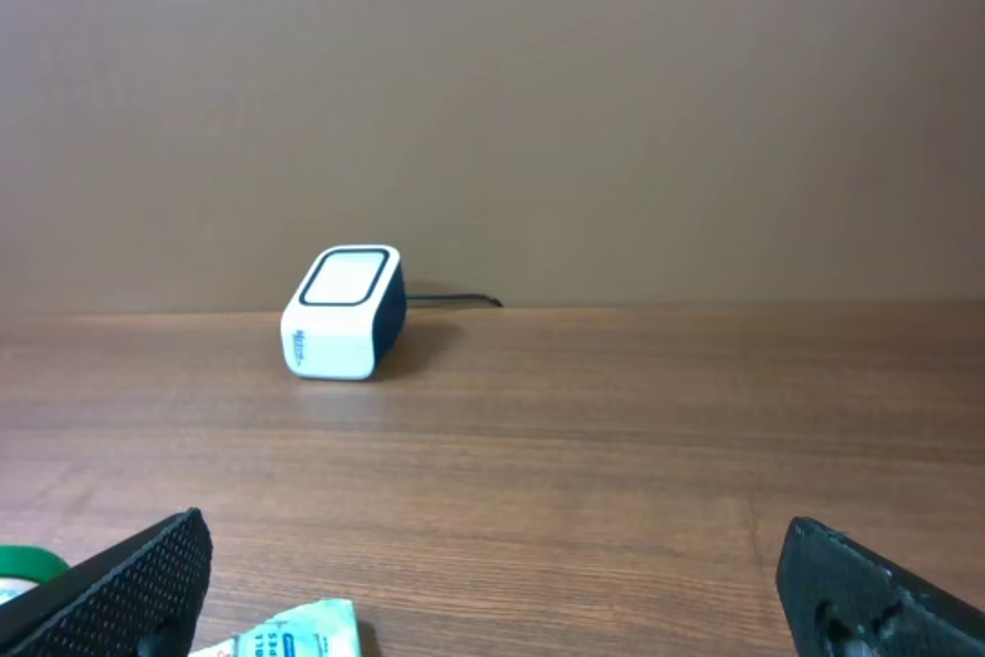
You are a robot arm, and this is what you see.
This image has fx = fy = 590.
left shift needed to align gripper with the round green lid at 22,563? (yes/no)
yes
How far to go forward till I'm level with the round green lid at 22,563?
130 mm forward.
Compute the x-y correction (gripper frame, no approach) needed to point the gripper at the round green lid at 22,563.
221 mm left, 143 mm down.
